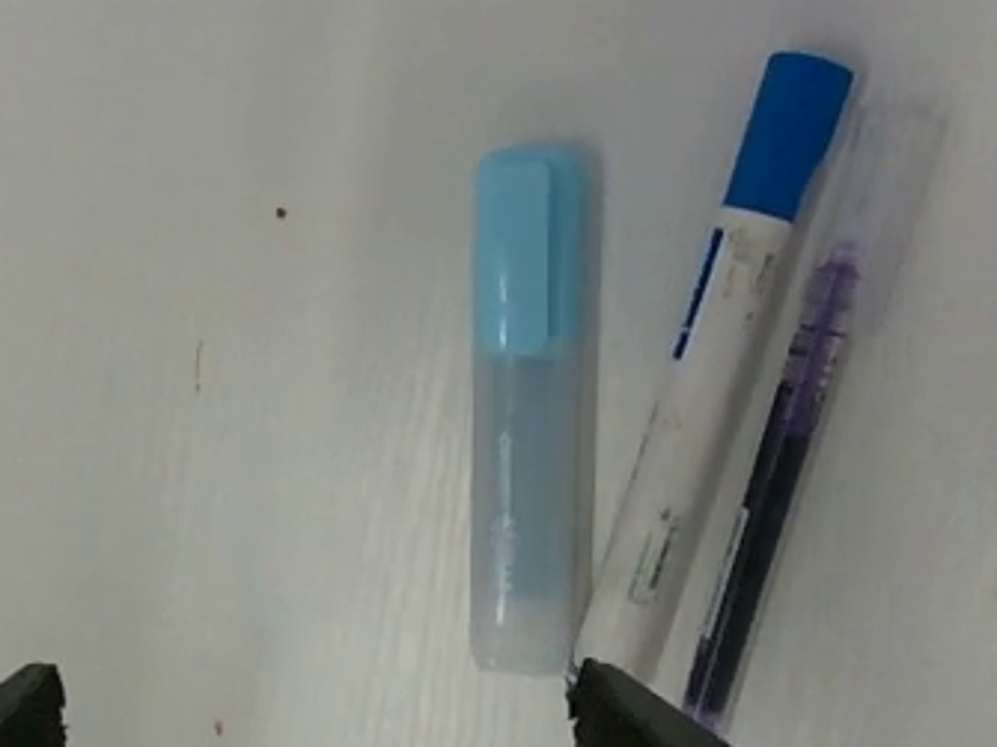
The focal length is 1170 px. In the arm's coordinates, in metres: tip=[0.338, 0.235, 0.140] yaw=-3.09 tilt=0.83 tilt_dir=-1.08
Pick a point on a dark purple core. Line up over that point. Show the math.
Dark purple core: at (799, 418)
Going straight down, the gripper lands at: (566, 548)
Offset right in the picture ≈ 0.050 m
Offset up in the picture ≈ 0.031 m
Picture right, in the arm's axes = (cos(yaw), sin(yaw)) = (cos(-3.09), sin(-3.09)) = (-0.999, -0.052)
Picture up, in the arm's axes = (-sin(yaw), cos(yaw)) = (0.052, -0.999)
Move = offset right × picture right + offset up × picture up = 0.050 × (-0.999, -0.052) + 0.031 × (0.052, -0.999) = (-0.048, -0.034) m
New position = tip + move = (0.338, 0.235) + (-0.048, -0.034) = (0.290, 0.201) m
Length of the move = √((-0.048)² + (-0.034)²) = 0.059 m
Lined up already (within 0.02 m)? 0.059 ≥ 0.02, so no
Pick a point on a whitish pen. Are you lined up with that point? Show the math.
Whitish pen: at (694, 427)
Going straight down, the gripper lands at: (566, 548)
Offset right in the picture ≈ 0.030 m
Offset up in the picture ≈ 0.030 m
Picture right, in the arm's axes = (cos(yaw), sin(yaw)) = (cos(-3.09), sin(-3.09)) = (-0.999, -0.052)
Picture up, in the arm's axes = (-sin(yaw), cos(yaw)) = (0.052, -0.999)
Move = offset right × picture right + offset up × picture up = 0.030 × (-0.999, -0.052) + 0.030 × (0.052, -0.999) = (-0.028, -0.032) m
New position = tip + move = (0.338, 0.235) + (-0.028, -0.032) = (0.310, 0.203) m
Length of the move = √((-0.028)² + (-0.032)²) = 0.043 m
Lined up (within 0.02 m)? 0.043 ≥ 0.02, so no
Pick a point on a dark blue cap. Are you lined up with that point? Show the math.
Dark blue cap: at (784, 126)
Going straight down, the gripper lands at: (566, 548)
Offset right in the picture ≈ 0.046 m
Offset up in the picture ≈ 0.089 m
Picture right, in the arm's axes = (cos(yaw), sin(yaw)) = (cos(-3.09), sin(-3.09)) = (-0.999, -0.052)
Picture up, in the arm's axes = (-sin(yaw), cos(yaw)) = (0.052, -0.999)
Move = offset right × picture right + offset up × picture up = 0.046 × (-0.999, -0.052) + 0.089 × (0.052, -0.999) = (-0.041, -0.091) m
New position = tip + move = (0.338, 0.235) + (-0.041, -0.091) = (0.297, 0.144) m
Length of the move = √((-0.041)² + (-0.091)²) = 0.100 m
Lined up (within 0.02 m)? 0.100 ≥ 0.02, so no
